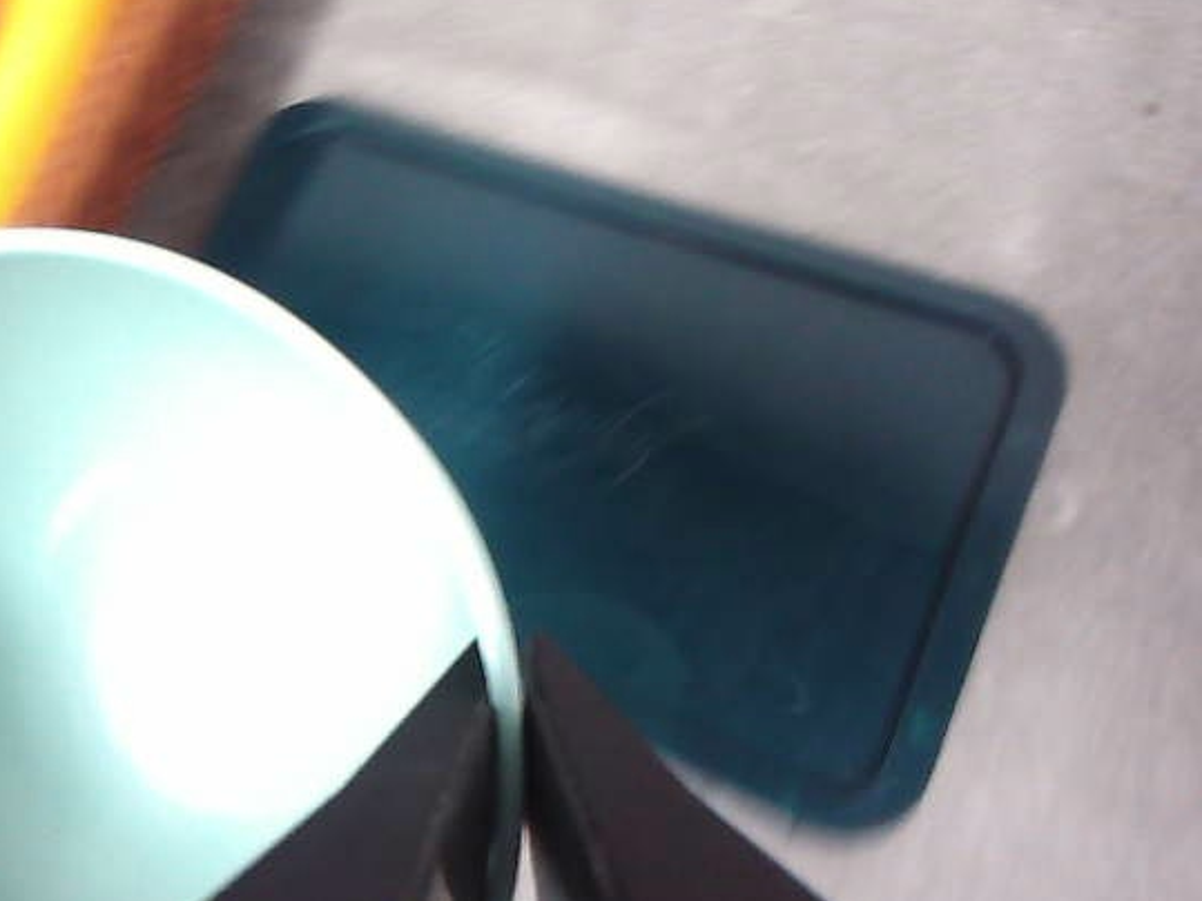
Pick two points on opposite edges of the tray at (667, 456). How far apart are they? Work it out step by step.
Real span ≈ 14.2 cm
Opposite edges: (525, 636), (677, 205)
Apparent span = √((677 − 525)² + (636 − 205)²) = 457 px
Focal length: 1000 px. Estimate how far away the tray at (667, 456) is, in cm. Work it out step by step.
Depth = focal length × real span / apparent span = 1000 × 14.2 / 457 = 31.1 cm
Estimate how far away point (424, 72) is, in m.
0.352
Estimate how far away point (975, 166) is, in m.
0.306
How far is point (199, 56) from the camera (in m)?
0.356
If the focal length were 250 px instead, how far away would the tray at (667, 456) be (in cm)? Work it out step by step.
Depth = focal length × real span / apparent span = 250 × 14.2 / 457 = 7.8 cm
